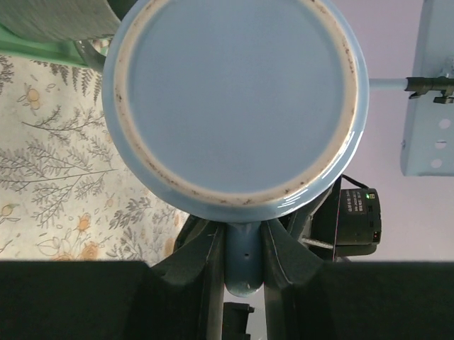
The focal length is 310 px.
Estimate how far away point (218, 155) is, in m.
0.110
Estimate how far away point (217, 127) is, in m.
0.110
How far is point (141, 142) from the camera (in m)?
0.109
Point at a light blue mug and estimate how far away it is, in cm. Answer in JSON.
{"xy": [235, 76], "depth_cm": 11.1}
